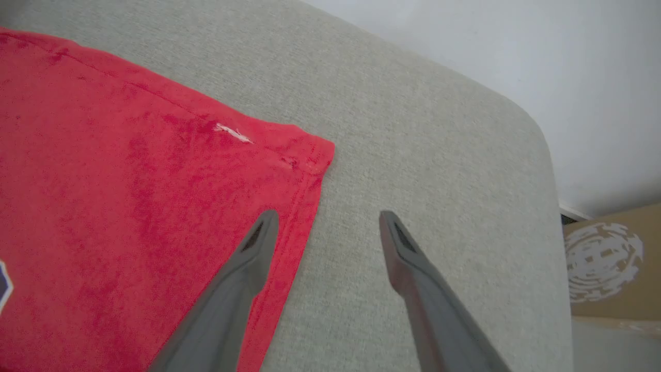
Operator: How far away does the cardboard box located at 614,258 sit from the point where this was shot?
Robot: 55.0 cm.
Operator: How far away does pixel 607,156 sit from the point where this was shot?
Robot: 49.2 cm.
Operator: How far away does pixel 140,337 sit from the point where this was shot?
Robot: 13.5 cm.
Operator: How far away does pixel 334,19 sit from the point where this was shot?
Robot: 28.2 cm.
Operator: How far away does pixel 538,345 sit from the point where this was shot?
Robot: 21.0 cm.
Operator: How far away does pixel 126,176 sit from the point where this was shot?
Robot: 15.6 cm.
